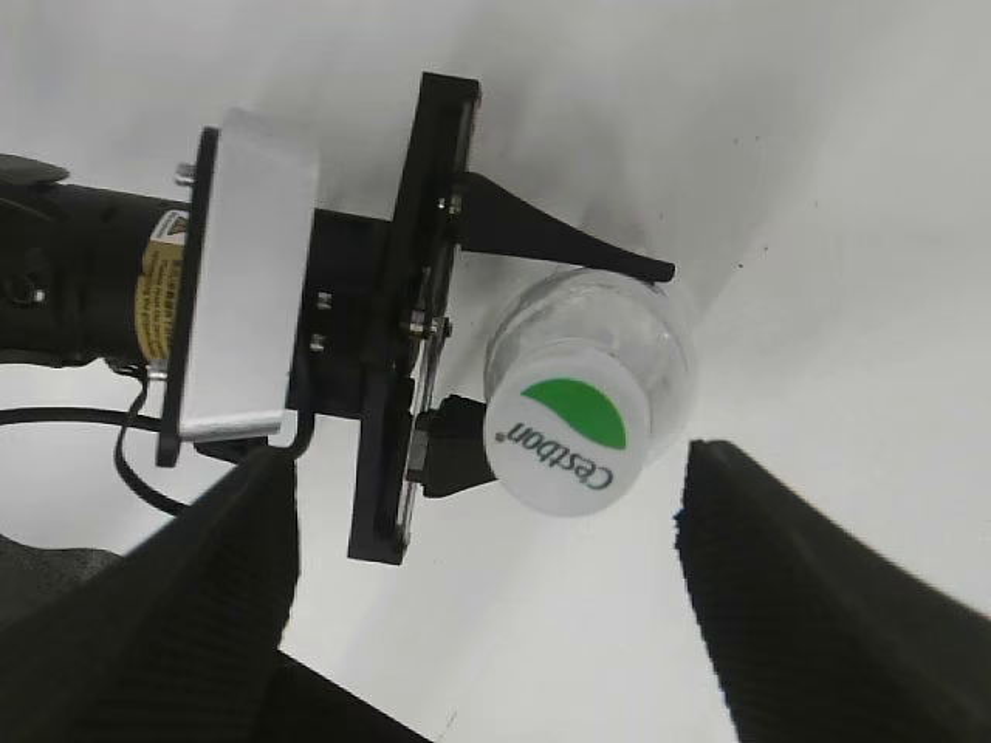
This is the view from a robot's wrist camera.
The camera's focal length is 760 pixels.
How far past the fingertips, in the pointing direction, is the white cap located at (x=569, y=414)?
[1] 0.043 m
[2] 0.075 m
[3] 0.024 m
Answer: [3]
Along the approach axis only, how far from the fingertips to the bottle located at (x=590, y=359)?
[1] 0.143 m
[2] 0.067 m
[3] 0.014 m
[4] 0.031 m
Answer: [4]
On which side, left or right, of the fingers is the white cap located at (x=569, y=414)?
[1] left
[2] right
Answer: [2]
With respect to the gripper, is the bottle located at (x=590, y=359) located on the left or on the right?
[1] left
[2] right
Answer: [2]
